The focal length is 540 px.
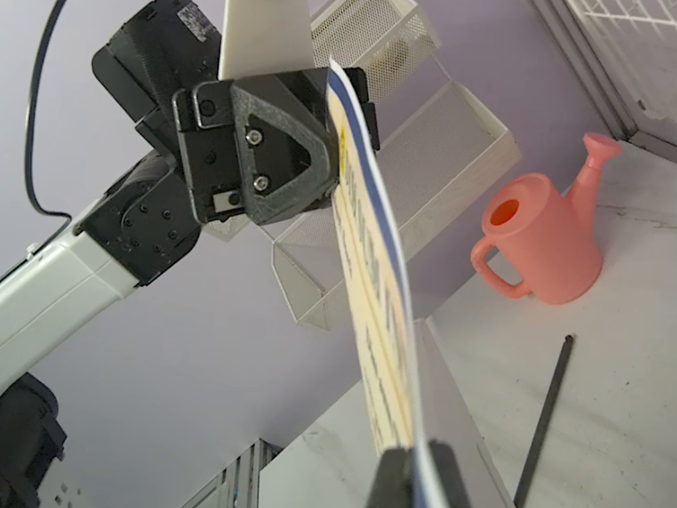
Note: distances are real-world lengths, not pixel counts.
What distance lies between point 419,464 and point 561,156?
2.533 ft

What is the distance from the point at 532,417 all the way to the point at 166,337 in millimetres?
511

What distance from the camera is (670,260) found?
0.551 metres

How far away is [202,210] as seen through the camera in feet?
0.928

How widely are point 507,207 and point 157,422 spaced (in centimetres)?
59.7

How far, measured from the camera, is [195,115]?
266 mm

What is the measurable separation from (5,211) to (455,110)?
0.576m

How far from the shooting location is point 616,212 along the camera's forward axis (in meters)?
0.650

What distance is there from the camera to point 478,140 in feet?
2.167

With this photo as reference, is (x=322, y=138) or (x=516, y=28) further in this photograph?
(x=516, y=28)

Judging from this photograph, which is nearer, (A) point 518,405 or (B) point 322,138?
(B) point 322,138

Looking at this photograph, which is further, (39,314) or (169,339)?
(169,339)

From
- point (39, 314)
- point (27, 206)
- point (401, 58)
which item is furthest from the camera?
point (27, 206)

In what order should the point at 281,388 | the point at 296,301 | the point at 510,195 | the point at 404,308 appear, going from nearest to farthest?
the point at 404,308, the point at 510,195, the point at 296,301, the point at 281,388

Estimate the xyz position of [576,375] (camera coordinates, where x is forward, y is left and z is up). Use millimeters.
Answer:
(561, -250, -116)

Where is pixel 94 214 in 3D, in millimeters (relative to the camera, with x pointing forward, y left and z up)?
(367, 150, 26)

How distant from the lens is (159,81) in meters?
0.326

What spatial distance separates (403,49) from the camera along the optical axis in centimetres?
55.0

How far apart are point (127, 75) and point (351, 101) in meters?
0.223

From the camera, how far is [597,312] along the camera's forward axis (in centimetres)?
58.5

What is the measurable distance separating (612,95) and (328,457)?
0.611 meters

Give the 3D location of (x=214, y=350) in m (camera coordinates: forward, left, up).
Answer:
(0.846, 0.172, -0.123)

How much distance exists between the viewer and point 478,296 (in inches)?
29.66
